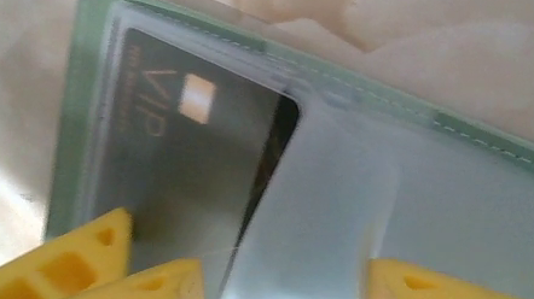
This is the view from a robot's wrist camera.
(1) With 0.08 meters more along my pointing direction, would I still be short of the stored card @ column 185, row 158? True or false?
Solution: False
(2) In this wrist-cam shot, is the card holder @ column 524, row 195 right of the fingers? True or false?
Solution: True
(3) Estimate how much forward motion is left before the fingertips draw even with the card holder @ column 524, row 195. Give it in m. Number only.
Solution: 0.009
